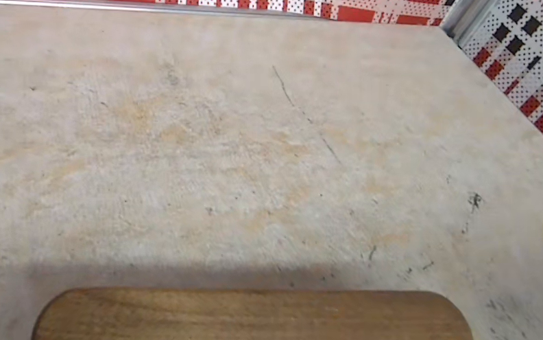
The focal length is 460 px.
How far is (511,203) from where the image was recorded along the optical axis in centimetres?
57.3

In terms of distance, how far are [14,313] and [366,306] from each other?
221 millimetres

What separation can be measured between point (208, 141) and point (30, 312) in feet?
0.726

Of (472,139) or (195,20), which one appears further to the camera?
(472,139)

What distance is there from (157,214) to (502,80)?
66.5cm

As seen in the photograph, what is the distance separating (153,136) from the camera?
424 mm

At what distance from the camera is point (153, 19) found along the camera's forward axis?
54.1cm

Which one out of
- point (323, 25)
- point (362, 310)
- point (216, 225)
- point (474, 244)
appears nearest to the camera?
point (362, 310)

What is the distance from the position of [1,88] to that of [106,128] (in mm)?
105

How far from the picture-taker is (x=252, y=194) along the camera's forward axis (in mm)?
429

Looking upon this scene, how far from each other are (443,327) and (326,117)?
0.281 meters

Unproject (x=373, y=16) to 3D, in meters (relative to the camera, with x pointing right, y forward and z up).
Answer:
(0.155, 0.782, 0.231)

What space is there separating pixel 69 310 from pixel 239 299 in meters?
0.090

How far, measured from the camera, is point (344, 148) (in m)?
0.522

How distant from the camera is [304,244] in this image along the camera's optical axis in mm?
418

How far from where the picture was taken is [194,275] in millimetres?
355

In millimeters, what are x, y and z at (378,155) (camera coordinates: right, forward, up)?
(109, 538, 16)

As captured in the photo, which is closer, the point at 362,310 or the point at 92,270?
the point at 362,310

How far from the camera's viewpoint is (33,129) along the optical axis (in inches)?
14.65

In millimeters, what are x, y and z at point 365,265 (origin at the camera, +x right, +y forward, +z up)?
(76, 431, -76)

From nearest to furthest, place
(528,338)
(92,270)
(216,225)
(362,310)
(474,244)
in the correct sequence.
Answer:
1. (362,310)
2. (92,270)
3. (216,225)
4. (528,338)
5. (474,244)

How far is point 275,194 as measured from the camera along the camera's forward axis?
0.440m
